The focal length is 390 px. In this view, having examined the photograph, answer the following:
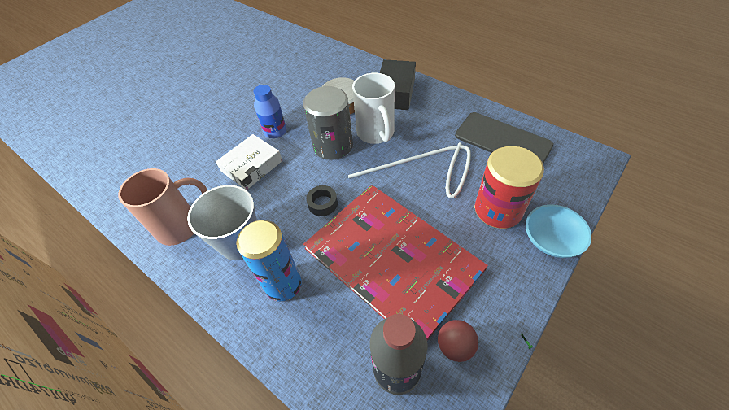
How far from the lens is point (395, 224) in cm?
59.4

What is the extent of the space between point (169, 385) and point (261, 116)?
856 mm

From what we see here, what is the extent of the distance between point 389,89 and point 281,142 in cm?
22.4

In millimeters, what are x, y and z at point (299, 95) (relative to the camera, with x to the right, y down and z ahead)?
(-136, -229, 812)

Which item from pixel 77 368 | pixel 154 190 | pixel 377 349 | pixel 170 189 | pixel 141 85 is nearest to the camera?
pixel 377 349

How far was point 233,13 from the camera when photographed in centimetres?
103.0

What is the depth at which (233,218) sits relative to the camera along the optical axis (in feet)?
1.99

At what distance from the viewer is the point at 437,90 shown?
2.613 feet

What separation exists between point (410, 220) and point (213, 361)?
85.0cm

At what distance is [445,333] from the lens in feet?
1.52

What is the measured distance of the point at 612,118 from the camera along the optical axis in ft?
5.30

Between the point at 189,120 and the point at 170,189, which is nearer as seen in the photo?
the point at 170,189

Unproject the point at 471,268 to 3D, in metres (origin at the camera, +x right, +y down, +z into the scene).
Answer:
(0.150, 0.089, 0.544)

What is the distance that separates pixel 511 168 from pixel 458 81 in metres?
1.42

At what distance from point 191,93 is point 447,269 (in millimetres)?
661

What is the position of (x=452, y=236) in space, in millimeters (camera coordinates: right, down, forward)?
(135, 48, 592)

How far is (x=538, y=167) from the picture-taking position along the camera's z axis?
52.0 cm

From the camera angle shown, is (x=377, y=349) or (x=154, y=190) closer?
(x=377, y=349)

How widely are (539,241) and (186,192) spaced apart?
58.1 centimetres

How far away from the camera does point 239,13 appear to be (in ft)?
3.37

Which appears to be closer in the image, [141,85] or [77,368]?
[77,368]

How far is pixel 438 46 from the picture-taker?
6.525ft

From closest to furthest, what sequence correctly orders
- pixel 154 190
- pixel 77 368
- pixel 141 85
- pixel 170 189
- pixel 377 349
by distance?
pixel 377 349 → pixel 170 189 → pixel 154 190 → pixel 77 368 → pixel 141 85
